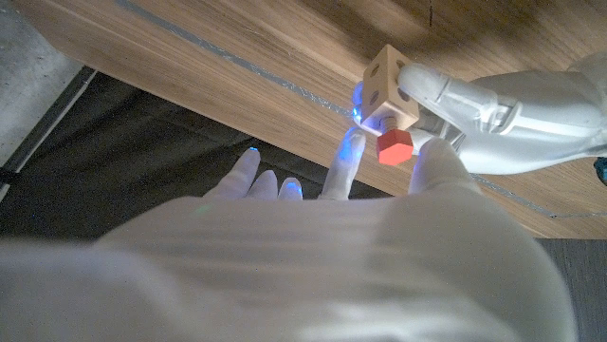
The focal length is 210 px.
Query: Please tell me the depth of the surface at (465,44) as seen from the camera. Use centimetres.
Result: That's 24.2 cm.
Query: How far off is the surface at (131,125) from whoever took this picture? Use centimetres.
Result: That's 51.0 cm.
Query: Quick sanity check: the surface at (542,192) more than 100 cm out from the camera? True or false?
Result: false
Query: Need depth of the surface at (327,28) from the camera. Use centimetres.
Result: About 26.6 cm from the camera.
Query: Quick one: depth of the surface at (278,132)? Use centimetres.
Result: It's about 54.1 cm away.
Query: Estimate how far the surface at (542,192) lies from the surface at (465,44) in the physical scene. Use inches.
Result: They're about 17.8 in apart.
